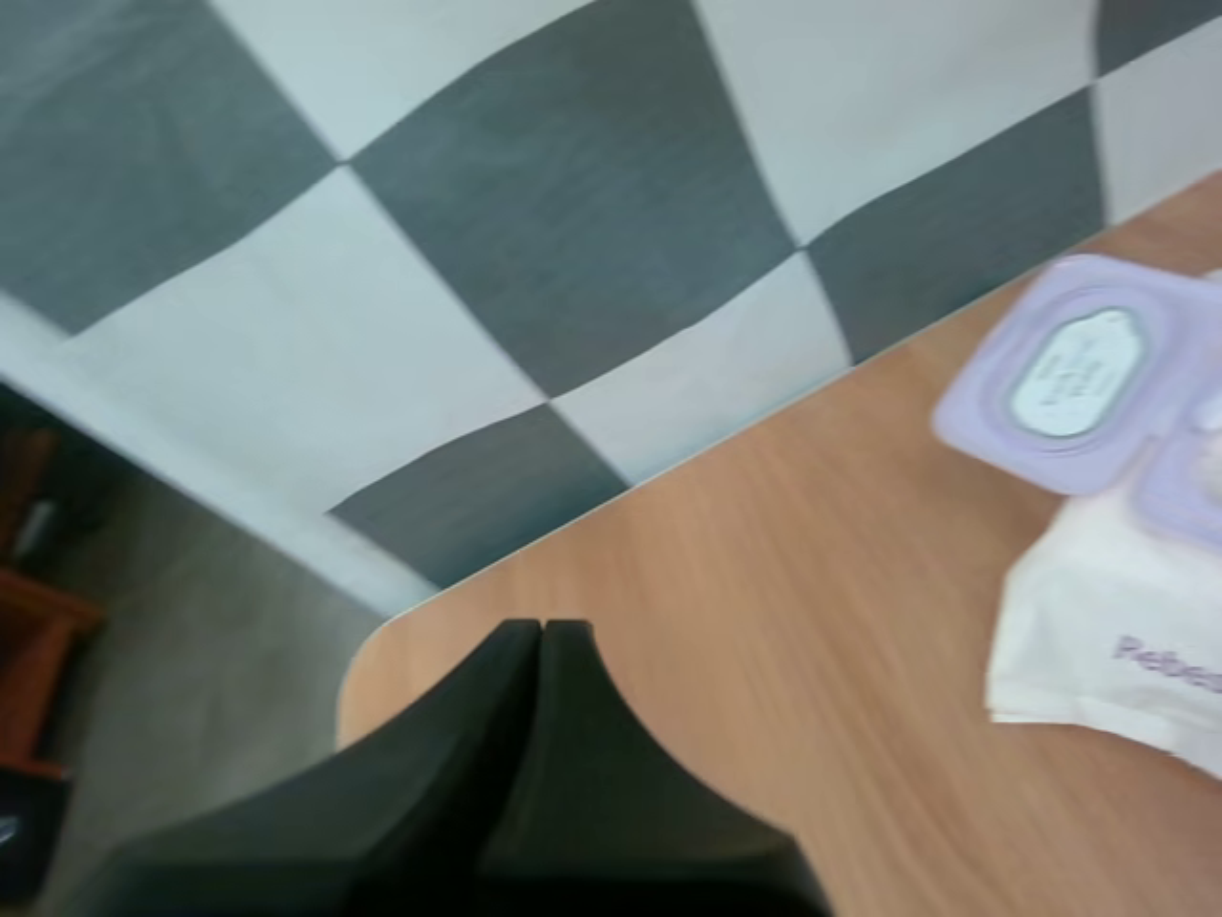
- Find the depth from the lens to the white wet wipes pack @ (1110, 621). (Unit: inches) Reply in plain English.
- The distance between the lens and the white wet wipes pack @ (1110, 621) is 10.0 in.
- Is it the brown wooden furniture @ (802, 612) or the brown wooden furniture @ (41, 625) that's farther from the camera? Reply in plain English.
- Of the brown wooden furniture @ (802, 612) and the brown wooden furniture @ (41, 625), the more remote from the camera is the brown wooden furniture @ (41, 625).
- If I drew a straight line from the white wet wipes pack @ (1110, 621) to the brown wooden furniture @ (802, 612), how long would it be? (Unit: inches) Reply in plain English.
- As the crow flies, the white wet wipes pack @ (1110, 621) to the brown wooden furniture @ (802, 612) is 5.7 in.
